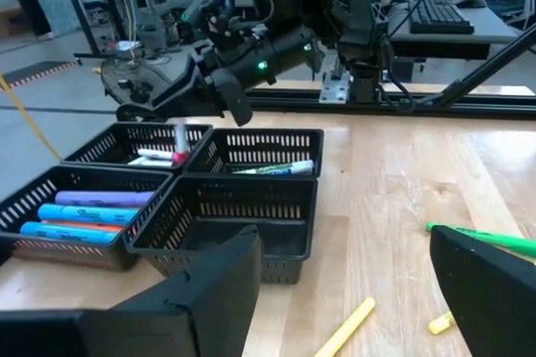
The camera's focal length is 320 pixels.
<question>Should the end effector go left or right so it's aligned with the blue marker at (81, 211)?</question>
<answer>left</answer>
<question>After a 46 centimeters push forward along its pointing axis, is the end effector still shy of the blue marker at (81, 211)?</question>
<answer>no</answer>
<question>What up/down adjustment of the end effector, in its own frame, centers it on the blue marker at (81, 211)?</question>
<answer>8.8 centimeters down</answer>
